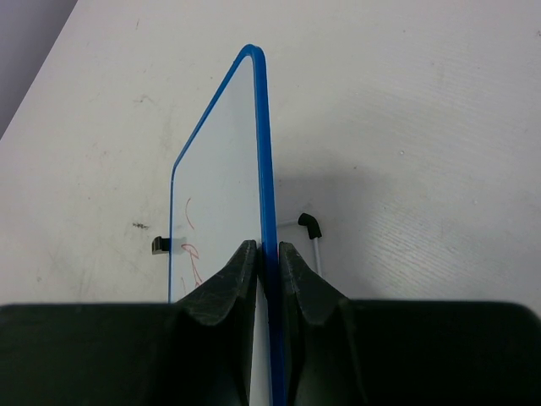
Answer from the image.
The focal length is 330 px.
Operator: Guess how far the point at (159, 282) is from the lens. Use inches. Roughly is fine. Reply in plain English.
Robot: From where the picture was taken, the point at (159, 282) is about 14 inches away.
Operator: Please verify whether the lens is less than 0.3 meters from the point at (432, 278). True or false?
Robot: true
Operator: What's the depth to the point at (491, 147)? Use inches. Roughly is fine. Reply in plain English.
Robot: The distance between the lens and the point at (491, 147) is 10 inches.
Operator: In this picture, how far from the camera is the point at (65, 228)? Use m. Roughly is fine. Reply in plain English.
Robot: Looking through the camera, the point at (65, 228) is about 0.44 meters away.
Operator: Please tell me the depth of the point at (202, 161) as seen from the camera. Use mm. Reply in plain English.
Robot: In camera coordinates, the point at (202, 161) has a depth of 244 millimeters.
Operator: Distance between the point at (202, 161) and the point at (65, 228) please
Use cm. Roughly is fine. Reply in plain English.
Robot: Straight-line distance, the point at (202, 161) to the point at (65, 228): 31 centimeters.
